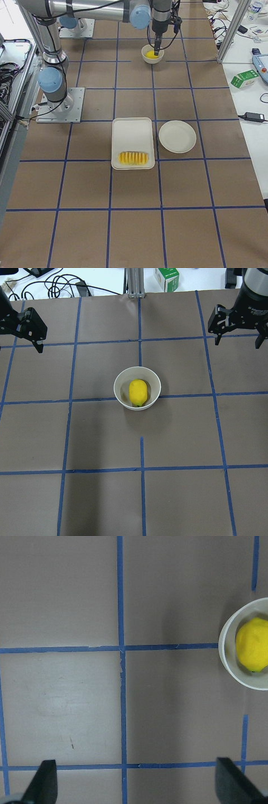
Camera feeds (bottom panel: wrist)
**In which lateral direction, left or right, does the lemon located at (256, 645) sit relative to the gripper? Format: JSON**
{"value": "right"}

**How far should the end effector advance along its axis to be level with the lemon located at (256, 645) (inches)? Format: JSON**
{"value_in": 11.2}

